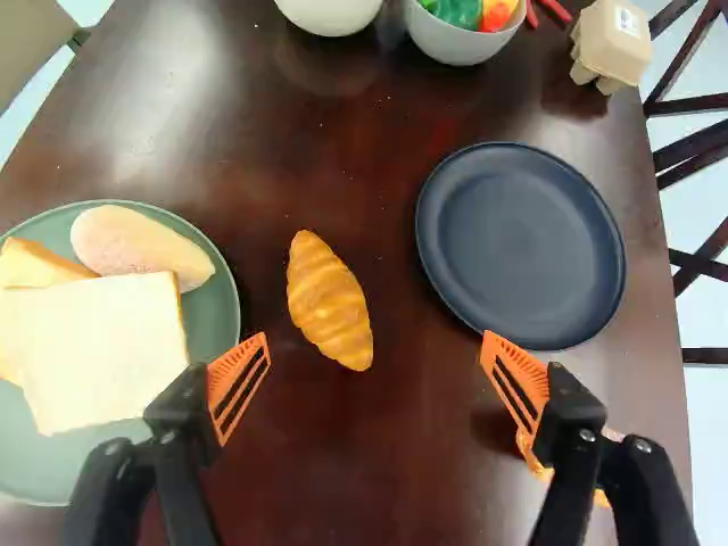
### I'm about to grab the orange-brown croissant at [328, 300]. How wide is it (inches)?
Roughly 2.6 inches.

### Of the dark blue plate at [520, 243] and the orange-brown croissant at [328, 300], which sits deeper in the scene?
Looks like the dark blue plate.

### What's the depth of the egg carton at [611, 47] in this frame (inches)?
Close to 14.1 inches.

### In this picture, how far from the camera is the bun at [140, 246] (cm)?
Roughly 20.8 centimeters from the viewpoint.

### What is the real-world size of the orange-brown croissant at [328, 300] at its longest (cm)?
11.8 centimeters or so.

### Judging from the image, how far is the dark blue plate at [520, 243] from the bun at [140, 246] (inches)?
I'd say 14.7 inches.

